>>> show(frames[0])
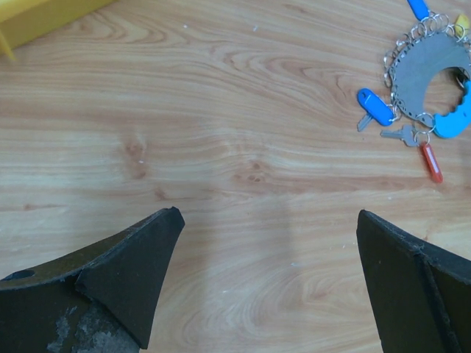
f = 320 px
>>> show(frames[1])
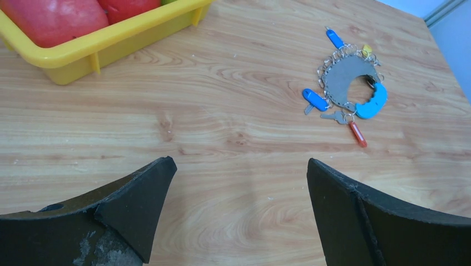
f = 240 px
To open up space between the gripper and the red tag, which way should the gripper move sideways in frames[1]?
left
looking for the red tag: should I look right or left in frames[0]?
right
